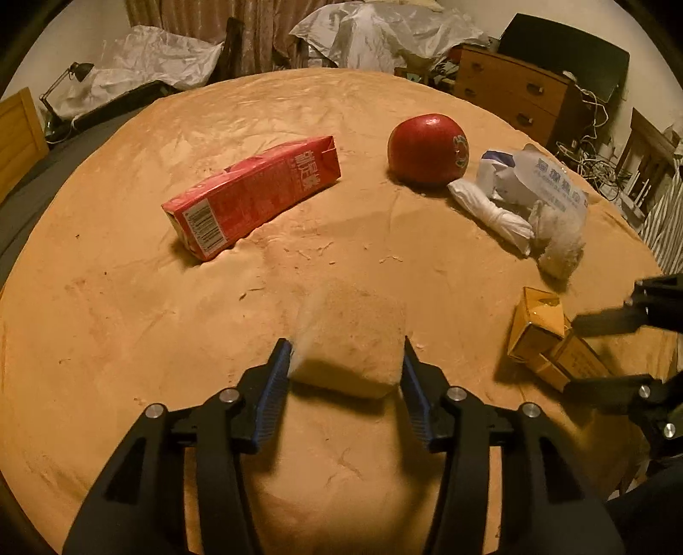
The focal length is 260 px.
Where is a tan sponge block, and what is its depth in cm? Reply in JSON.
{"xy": [351, 337], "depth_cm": 9.3}
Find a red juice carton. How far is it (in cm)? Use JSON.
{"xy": [256, 192], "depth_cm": 15.2}
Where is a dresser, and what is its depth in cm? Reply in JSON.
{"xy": [512, 94], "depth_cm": 86.9}
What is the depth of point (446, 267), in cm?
15.5
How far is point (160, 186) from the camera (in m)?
0.210
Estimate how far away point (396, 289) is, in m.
0.142
